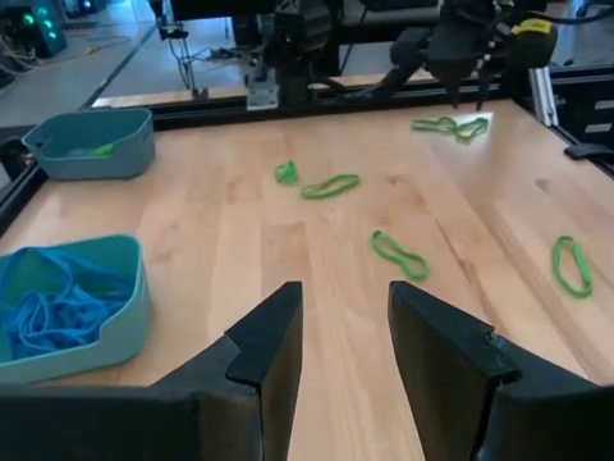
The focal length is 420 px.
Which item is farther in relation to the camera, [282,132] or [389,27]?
[389,27]

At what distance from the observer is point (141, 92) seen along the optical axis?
10.481ft

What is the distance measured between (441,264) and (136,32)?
5.287 metres

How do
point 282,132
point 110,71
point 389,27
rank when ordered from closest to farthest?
point 282,132 < point 389,27 < point 110,71

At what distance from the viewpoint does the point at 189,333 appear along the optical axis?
0.349 m

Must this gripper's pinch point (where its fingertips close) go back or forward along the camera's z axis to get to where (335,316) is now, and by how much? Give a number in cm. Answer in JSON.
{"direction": "forward", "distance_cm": 24.4}

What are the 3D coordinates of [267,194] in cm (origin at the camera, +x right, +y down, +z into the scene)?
(-4.8, -4.5, 51.1)

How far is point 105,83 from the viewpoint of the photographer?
3.187 meters

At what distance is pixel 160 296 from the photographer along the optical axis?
0.385 meters

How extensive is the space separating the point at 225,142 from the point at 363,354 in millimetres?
415

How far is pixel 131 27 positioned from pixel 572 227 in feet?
18.301

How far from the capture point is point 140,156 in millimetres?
556

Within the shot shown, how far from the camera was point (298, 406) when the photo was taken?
0.292 metres

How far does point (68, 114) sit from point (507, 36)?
590 mm

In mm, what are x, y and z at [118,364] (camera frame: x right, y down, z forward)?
(-150, 107, 329)

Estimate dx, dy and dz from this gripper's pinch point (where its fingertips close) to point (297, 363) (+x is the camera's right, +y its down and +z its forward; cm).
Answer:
(-1.3, 0.9, -1.9)

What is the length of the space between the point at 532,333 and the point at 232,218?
0.319 m

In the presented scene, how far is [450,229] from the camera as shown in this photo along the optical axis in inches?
17.11

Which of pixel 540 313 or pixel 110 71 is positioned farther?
pixel 110 71

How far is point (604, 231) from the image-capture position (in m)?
0.417

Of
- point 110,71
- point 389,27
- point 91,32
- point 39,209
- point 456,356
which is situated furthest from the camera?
point 91,32

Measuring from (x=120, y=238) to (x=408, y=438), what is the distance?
0.279 meters

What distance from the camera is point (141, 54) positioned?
4024 millimetres

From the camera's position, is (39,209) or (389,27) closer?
(39,209)

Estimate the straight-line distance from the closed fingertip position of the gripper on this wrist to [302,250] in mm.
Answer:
315

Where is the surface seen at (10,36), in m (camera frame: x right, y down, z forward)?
(-2.826, -1.850, 3.954)

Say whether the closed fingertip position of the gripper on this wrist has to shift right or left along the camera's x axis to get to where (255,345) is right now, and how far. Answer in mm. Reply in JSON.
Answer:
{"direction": "left", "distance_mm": 20}
